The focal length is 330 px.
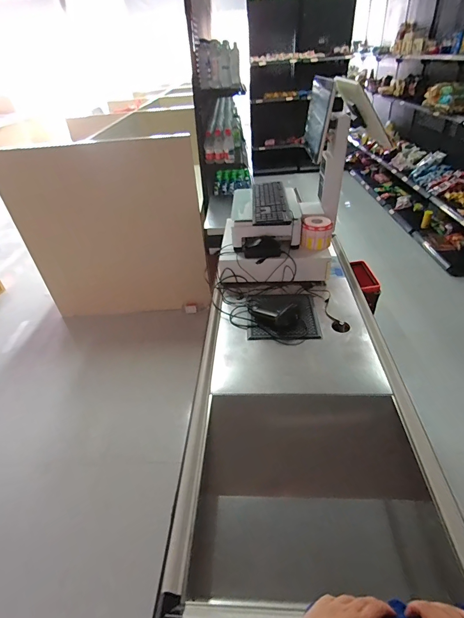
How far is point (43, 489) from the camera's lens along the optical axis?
1.829 meters

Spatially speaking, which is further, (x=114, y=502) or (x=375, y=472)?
(x=114, y=502)

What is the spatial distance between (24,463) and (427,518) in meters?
1.997

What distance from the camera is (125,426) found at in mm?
2064

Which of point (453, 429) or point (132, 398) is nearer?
point (453, 429)

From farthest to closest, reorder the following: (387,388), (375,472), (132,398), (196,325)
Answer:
(196,325), (132,398), (375,472), (387,388)

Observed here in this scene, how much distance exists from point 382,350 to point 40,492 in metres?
1.956

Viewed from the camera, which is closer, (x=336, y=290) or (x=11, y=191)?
(x=336, y=290)

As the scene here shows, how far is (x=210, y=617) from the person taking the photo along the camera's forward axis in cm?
52.9

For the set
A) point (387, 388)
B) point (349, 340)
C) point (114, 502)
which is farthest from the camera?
point (114, 502)

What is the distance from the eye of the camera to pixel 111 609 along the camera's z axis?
158.1 centimetres

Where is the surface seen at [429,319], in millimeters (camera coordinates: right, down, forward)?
(1280, 65, 2121)

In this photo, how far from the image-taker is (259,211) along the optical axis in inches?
46.63

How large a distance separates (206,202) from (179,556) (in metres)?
1.806

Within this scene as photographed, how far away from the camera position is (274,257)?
1200 millimetres

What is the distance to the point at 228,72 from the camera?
5.947 feet

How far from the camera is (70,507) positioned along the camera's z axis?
182.0 cm

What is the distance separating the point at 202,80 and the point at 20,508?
2.529 metres

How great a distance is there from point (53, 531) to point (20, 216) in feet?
6.061

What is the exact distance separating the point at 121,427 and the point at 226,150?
6.014ft

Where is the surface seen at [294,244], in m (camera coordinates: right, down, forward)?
(0.234, -0.241, 1.222)

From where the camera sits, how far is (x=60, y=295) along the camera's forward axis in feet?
7.975

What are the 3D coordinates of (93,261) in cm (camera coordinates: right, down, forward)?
(-104.2, -35.9, 245.5)
